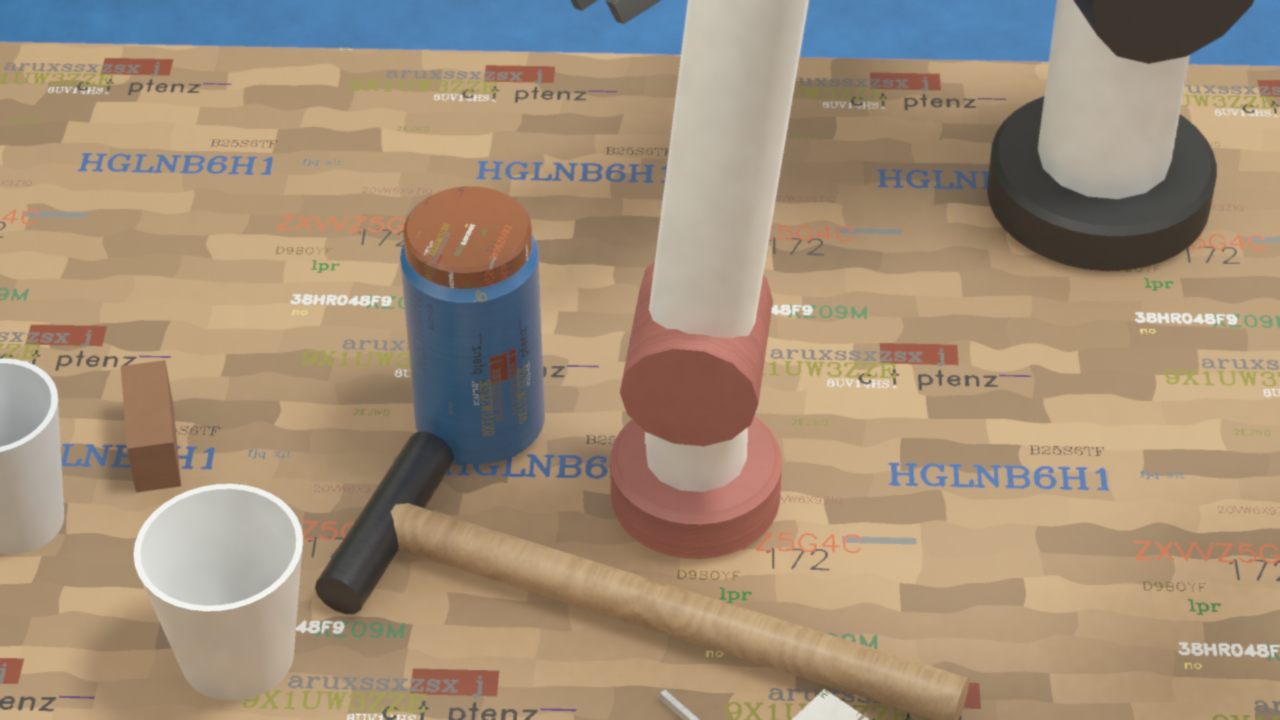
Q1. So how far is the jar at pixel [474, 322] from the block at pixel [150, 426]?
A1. 19 centimetres

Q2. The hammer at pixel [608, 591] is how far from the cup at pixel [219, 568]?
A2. 20 centimetres

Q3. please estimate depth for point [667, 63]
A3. 172 centimetres

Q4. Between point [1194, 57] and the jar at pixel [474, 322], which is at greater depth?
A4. Point [1194, 57]

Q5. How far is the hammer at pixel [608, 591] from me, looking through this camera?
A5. 138 centimetres

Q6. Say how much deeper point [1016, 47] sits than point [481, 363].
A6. 165 centimetres

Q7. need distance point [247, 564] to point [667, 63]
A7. 49 centimetres

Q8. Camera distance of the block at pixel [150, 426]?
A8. 145 centimetres

